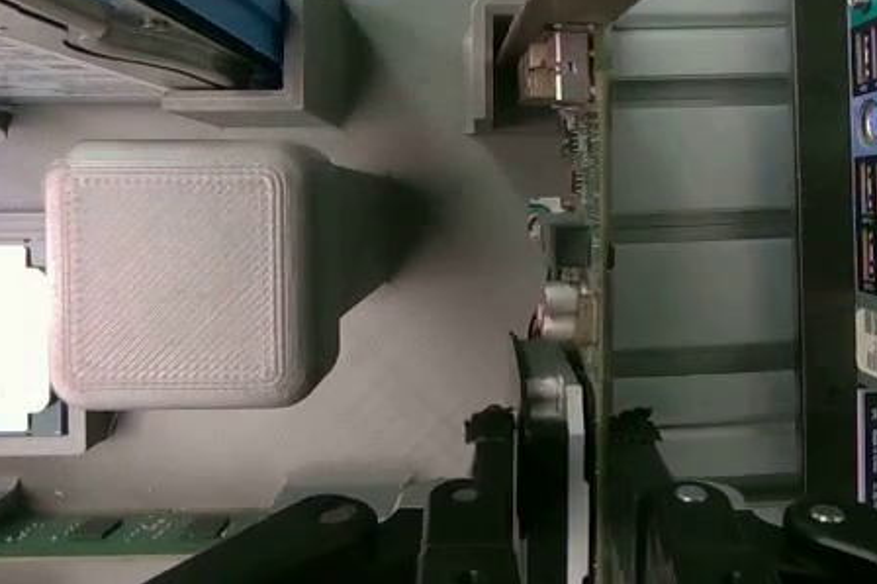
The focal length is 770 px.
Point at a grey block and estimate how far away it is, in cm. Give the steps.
Pixel: (175, 271)
Edges: (233, 143), (237, 409)
Apparent size = sqrt((237 - 233)^2 + (409 - 143)^2) = 266 px
Real size: about 2.8 cm
Distance = focal length * real size / apparent size = 770 * 2.8 / 266 = 8.1 cm
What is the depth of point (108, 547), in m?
0.195
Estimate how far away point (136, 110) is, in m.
0.214
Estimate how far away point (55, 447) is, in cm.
20.5
